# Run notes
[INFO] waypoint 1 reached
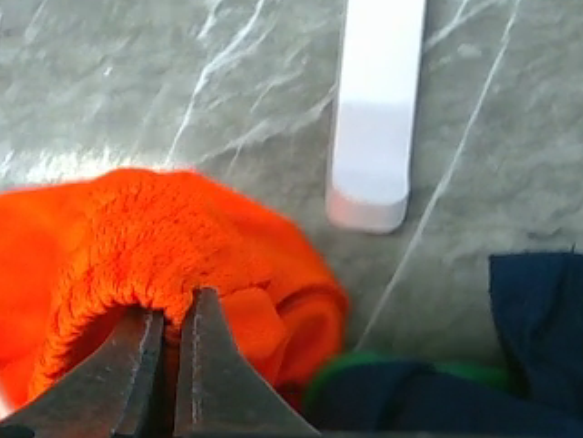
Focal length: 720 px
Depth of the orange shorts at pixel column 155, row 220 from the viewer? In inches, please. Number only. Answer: 5.8
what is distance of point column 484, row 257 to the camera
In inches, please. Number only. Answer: 11.7
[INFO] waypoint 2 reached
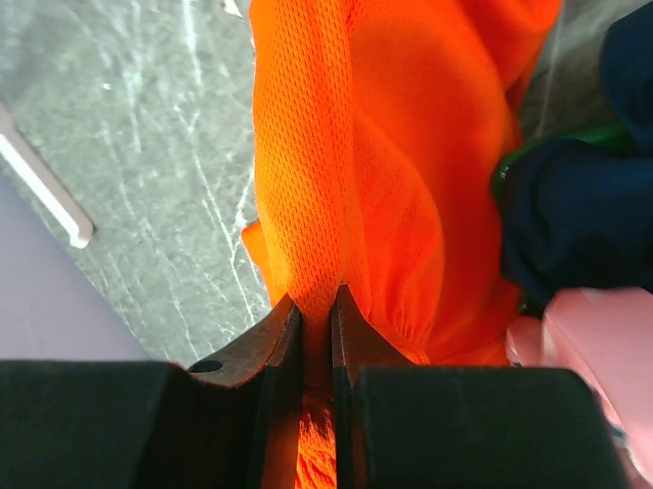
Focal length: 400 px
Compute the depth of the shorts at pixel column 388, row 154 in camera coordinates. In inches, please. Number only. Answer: 6.6
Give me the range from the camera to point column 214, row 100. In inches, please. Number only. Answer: 13.2
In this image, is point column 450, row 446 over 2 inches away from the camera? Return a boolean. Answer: False
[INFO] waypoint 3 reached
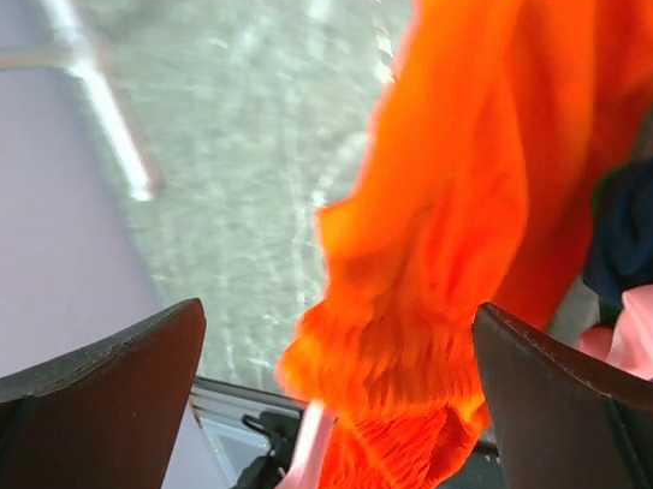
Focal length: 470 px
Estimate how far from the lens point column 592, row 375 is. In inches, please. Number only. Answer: 3.3
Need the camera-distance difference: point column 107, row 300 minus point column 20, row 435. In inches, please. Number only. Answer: 25.8
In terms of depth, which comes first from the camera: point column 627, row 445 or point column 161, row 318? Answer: point column 627, row 445
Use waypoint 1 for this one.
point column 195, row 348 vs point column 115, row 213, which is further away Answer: point column 115, row 213
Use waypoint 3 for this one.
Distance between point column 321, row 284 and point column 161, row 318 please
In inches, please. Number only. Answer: 15.3
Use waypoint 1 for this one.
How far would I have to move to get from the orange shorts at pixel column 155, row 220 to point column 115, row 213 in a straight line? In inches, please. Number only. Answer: 0.4
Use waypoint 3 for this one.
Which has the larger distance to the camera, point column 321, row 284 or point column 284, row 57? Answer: point column 321, row 284
